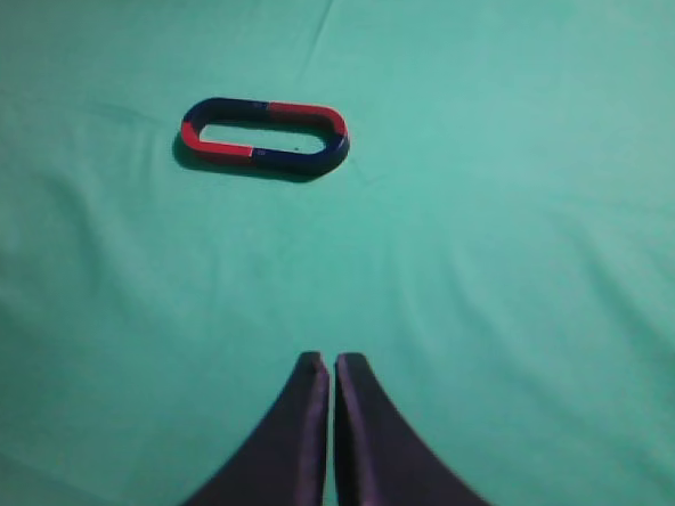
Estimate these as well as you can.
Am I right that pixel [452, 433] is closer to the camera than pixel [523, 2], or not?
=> Yes
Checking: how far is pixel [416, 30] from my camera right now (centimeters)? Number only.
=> 54
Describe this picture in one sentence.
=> Two red and navy horseshoe magnets sit end to end in a closed loop on a slightly wrinkled green cloth, with a gripper's dark fingers at the bottom.
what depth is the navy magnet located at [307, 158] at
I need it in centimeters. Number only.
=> 49
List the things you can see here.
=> two horseshoe magnets, green cloth, gripper fingers
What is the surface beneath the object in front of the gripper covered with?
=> The object is lying on a green cloth.
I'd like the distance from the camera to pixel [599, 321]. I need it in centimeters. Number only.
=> 42
